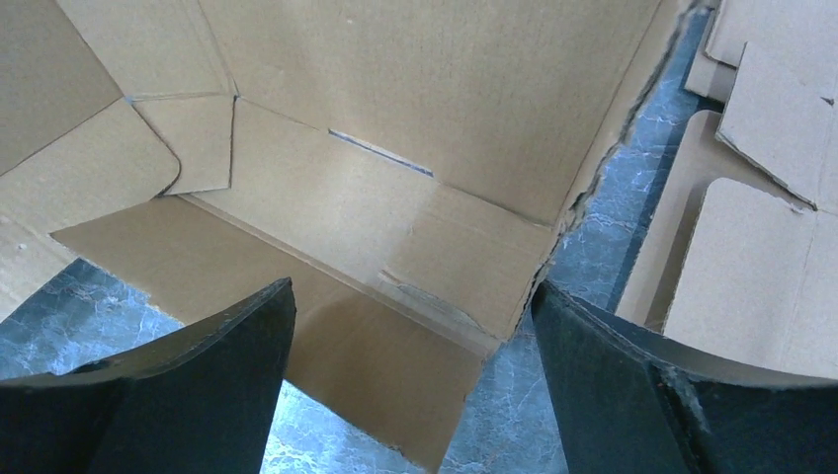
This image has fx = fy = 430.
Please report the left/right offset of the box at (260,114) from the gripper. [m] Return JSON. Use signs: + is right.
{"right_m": -0.073}
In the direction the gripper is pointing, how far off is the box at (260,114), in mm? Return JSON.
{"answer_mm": 92}
